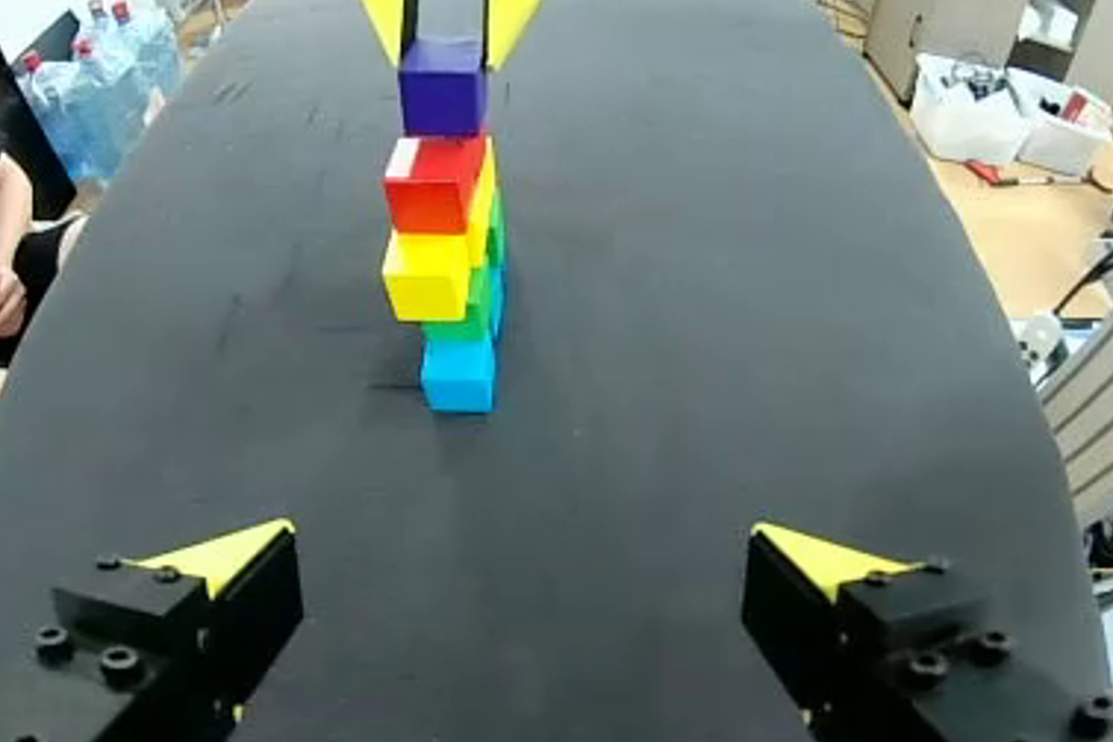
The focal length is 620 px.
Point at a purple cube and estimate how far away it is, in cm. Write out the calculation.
Location: (443, 72)
Endpoints: (401, 88), (487, 88)
Span in pixels = 487 − 401 = 86 px
Actual span ≈ 3.3 cm
Distance = focal length × actual span ÷ span in pixels = 620 × 3.3 ÷ 86 = 23.8 cm
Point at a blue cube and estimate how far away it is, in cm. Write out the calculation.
Location: (463, 366)
Endpoints: (422, 373), (496, 373)
Span in pixels = 496 − 422 = 74 px
Actual span ≈ 3.4 cm
Distance = focal length × actual span ÷ span in pixels = 620 × 3.4 ÷ 74 = 28.5 cm
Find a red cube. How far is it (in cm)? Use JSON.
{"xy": [428, 178], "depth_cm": 23.9}
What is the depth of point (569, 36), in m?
0.541
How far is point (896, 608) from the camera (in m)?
0.063
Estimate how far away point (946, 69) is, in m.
1.568
